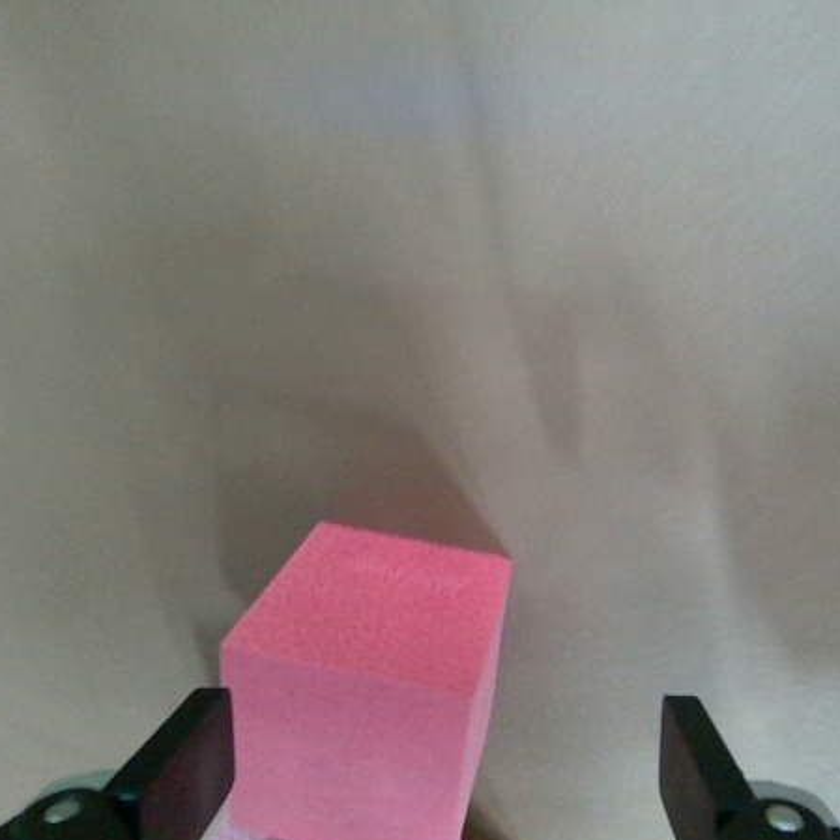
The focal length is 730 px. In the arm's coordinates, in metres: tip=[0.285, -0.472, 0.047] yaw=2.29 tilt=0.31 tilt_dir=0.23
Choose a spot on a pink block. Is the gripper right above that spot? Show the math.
Pink block: pixel (371, 698)
Where the gripper would land: (448, 731)
Error right in the picture ≈ -0.018 m
Error up in the picture ≈ 0.009 m
Picture right, in the arm's axes = (cos(yaw), sin(yaw)) = (cos(2.29), sin(2.29)) = (-0.659, 0.752)
Picture up, in the arm's axes = (-sin(yaw), cos(yaw)) = (-0.752, -0.659)
Move = error right × picture right + error up × picture up = -0.018 × (-0.659, 0.752) + 0.009 × (-0.752, -0.659) = (0.005, -0.019) m
Target = tip + move = (0.285, -0.472) + (0.005, -0.019) = (0.290, -0.491) m
Length of the move = √(0.005² + (-0.019)²) = 0.01965 m
Lined up (within 0.02 m)? 0.01965 < 0.02, so yes
